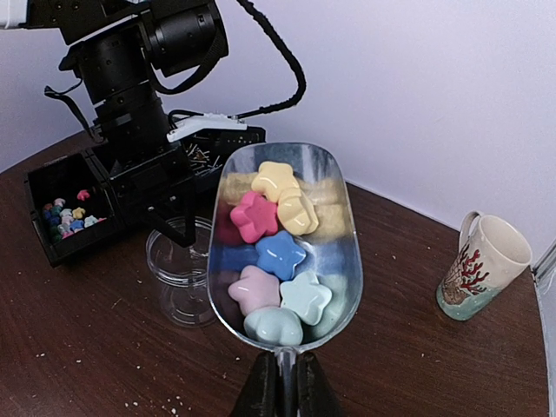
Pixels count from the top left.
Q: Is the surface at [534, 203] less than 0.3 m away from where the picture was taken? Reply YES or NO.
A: NO
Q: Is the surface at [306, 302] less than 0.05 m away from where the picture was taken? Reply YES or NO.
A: NO
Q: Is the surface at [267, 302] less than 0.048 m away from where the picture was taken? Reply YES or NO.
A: NO
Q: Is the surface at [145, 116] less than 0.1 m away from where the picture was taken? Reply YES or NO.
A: NO
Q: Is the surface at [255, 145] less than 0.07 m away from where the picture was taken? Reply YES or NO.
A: NO
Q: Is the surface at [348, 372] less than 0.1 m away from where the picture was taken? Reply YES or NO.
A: NO
